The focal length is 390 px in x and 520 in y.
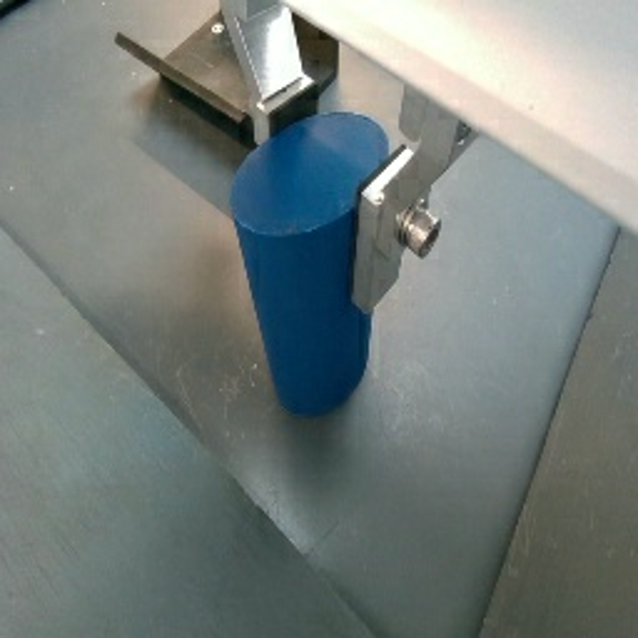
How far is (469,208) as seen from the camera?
0.247 m

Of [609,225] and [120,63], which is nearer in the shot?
[609,225]

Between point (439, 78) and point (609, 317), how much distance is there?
0.177 metres

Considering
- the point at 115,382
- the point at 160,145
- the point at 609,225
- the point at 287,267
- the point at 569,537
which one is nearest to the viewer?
the point at 287,267

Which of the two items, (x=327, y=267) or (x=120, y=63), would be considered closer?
(x=327, y=267)

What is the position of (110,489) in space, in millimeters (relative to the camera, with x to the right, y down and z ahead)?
(-74, 47, 141)

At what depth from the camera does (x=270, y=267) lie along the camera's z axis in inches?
4.88

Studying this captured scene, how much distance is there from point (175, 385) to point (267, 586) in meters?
0.097

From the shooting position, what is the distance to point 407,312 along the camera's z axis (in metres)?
0.218

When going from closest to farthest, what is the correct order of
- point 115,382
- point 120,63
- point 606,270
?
point 115,382 → point 606,270 → point 120,63

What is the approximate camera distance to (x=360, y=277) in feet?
0.417

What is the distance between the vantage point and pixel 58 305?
20.5cm

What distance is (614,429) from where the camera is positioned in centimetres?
16.1

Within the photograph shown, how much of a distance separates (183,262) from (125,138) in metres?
0.106

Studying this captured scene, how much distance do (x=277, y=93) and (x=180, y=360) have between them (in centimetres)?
12.5

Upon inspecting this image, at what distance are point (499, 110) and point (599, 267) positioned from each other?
20.5 cm

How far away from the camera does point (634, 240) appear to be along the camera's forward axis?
214mm

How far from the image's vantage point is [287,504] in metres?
0.179

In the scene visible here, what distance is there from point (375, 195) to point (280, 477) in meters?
0.118

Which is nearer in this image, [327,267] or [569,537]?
[327,267]

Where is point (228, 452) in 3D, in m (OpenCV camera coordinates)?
(-0.041, 0.049, 0.190)

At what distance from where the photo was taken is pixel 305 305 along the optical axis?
0.134m

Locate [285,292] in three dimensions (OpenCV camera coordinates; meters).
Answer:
(-0.009, -0.007, 0.130)
